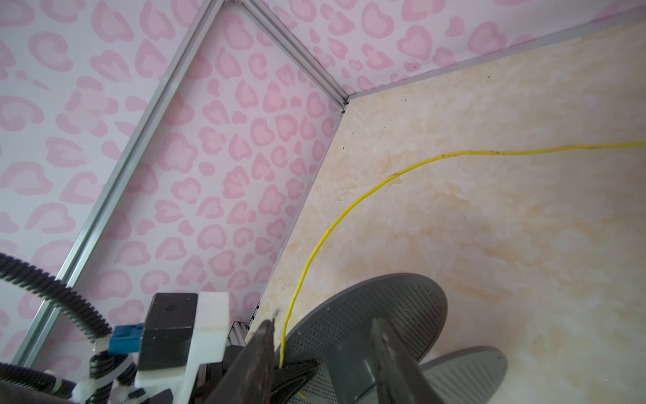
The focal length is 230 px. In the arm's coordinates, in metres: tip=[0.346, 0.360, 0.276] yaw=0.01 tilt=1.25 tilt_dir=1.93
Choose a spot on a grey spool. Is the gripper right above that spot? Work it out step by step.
Grey spool: at (328, 337)
Going straight down, the gripper lands at: (439, 351)
Error right in the picture ≈ -0.078 m
Error up in the picture ≈ 0.014 m
Picture right, in the arm's axes = (cos(yaw), sin(yaw)) = (cos(0.01), sin(0.01)) = (1.000, 0.010)
Picture up, in the arm's axes = (-sin(yaw), cos(yaw)) = (-0.010, 1.000)
Move = error right × picture right + error up × picture up = -0.078 × (1.000, 0.010) + 0.014 × (-0.010, 1.000) = (-0.078, 0.013) m
Goal = tip + move = (0.346, 0.360) + (-0.078, 0.013) = (0.268, 0.373) m
Distance to move = √((-0.078)² + 0.013²) = 0.079 m
Lined up (within 0.02 m)? 0.079 ≥ 0.02, so no
